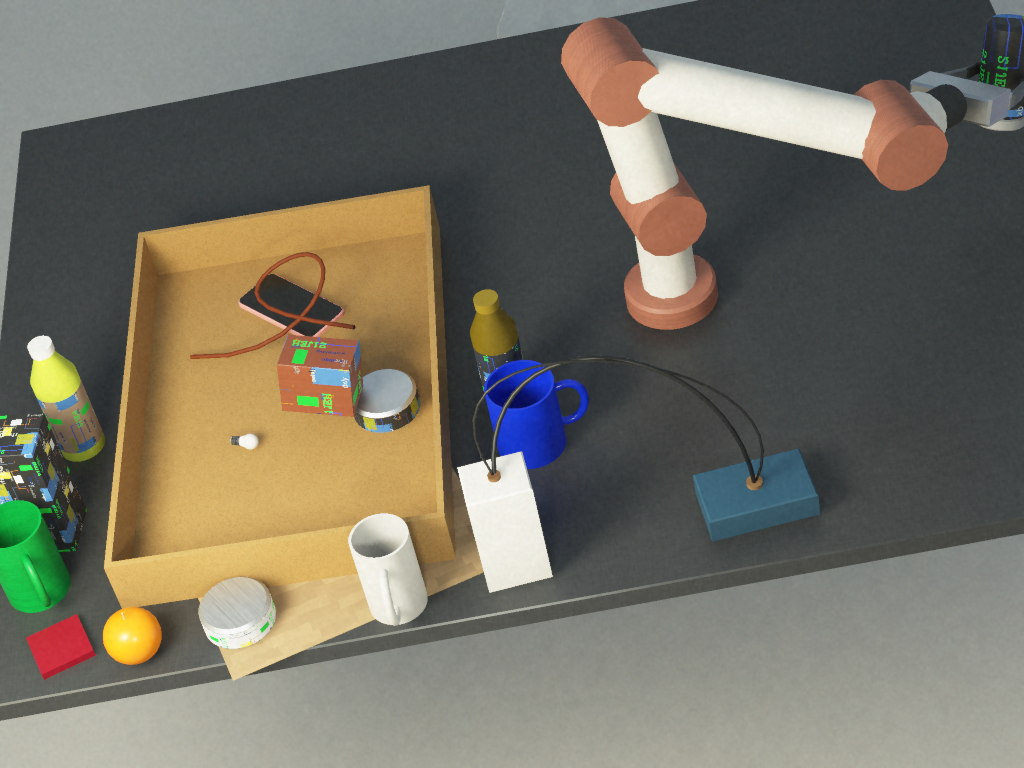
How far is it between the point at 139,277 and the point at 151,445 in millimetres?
254

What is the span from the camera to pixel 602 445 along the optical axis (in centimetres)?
265.5

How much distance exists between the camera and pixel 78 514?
2.689 m

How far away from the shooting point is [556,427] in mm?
2626

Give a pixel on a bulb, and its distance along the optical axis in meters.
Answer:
(245, 441), 2.731 meters

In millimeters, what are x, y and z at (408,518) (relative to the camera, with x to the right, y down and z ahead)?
(-118, 154, 2519)

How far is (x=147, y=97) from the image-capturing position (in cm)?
496.1

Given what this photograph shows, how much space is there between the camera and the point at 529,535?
2.464 metres

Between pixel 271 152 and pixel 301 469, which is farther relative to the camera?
pixel 271 152

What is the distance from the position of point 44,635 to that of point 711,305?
91.4 cm

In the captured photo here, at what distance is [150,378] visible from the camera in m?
2.867

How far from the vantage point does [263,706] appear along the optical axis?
3667 millimetres

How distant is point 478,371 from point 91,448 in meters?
0.498

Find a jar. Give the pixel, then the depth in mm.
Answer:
[1004,63], 2724 mm

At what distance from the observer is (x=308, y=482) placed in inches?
105.77

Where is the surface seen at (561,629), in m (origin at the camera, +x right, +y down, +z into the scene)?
(0.083, 0.411, 3.681)

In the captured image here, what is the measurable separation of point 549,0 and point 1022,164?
1481 millimetres

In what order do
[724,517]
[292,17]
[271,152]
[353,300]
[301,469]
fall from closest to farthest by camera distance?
[724,517]
[301,469]
[353,300]
[271,152]
[292,17]

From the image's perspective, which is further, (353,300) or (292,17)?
(292,17)
